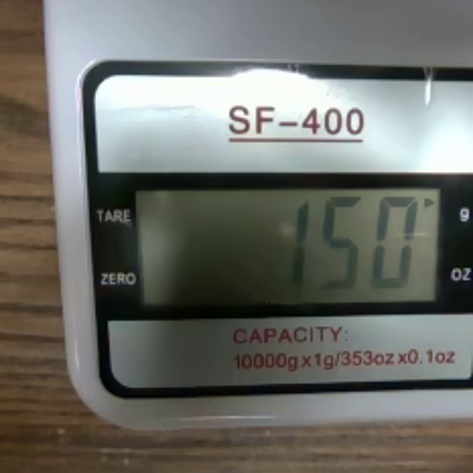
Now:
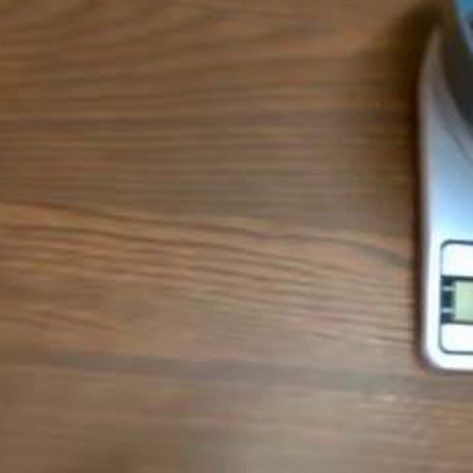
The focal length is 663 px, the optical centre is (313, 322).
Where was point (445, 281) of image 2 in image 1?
[106, 192]
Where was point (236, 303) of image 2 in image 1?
out of view
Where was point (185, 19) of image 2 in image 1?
out of view
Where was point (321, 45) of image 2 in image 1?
out of view
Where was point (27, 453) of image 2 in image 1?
out of view
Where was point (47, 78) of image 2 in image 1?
out of view
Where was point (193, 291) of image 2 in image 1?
out of view
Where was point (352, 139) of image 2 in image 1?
out of view
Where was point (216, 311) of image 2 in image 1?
out of view
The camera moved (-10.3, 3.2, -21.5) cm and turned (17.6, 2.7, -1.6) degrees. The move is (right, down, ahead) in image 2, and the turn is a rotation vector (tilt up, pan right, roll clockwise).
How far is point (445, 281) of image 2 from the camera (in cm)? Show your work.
Match in image 1: (106, 192)
Lens distortion: small
With the camera's turn undone = (106, 192) rotated by (-17.6, -2.7, 1.6) degrees = (75, 391)
Parallax in x = 75 - 445 = -370 px
Pixels from centre = 75 - 313 = -238 px
Depth = (focal length * move right - pixels from centre * move ahead) / parallax = (663 * (-10.3) - (-238) * (-21.5)) / (-370) = (-6828.9 - 5117) / (-370) = -11945.9 / (-370) = 32.3 cm
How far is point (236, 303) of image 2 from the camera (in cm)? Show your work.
Match in image 1: out of view, so can't triangulate
Depth by eye ≈ 32.5 cm
